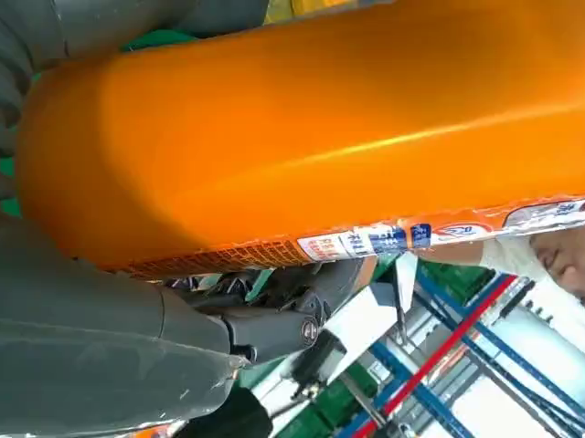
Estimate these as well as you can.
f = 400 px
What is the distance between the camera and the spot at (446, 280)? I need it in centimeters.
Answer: about 254.5 cm
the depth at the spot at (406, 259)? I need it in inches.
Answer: about 36.3 in
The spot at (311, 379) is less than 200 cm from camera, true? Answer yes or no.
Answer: yes
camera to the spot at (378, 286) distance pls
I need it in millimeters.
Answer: about 887 mm
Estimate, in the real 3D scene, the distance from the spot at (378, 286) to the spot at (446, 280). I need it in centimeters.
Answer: about 185.4 cm
